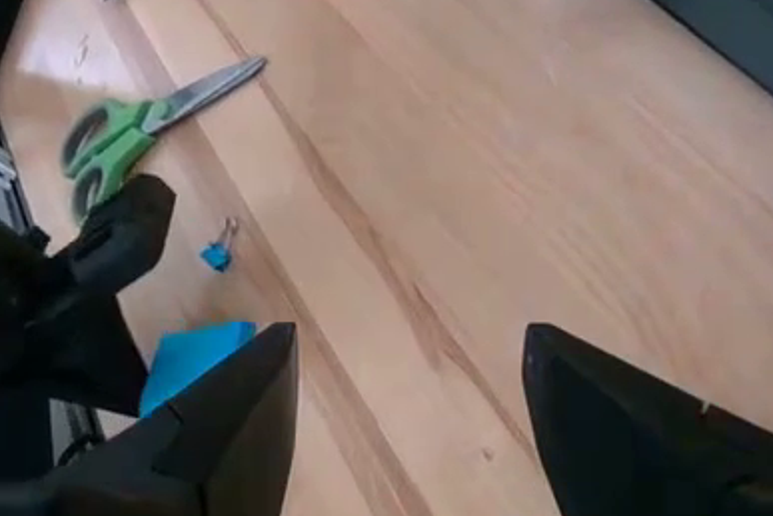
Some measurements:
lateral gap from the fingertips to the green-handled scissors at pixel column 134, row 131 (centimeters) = 13.0 left
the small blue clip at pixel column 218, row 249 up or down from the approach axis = down
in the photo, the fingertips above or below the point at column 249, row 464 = above
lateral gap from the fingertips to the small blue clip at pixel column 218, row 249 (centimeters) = 7.2 left
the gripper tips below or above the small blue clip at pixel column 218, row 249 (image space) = below
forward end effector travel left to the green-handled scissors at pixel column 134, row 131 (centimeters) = 26.5
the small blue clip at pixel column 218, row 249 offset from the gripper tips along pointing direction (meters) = 0.191
